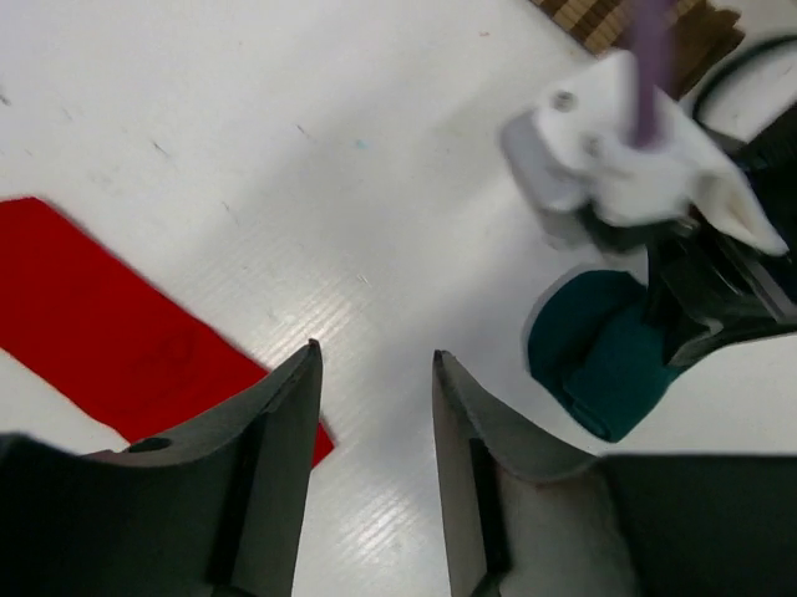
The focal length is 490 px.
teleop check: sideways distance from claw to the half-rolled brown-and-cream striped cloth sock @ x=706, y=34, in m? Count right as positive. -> +0.191
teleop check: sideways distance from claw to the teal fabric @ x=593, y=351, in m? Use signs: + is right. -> +0.105
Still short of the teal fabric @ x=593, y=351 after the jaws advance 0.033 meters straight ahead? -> yes
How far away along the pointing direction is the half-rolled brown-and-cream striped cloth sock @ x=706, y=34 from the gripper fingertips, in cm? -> 23.2
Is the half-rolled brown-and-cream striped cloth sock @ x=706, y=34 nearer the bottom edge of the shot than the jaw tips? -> no
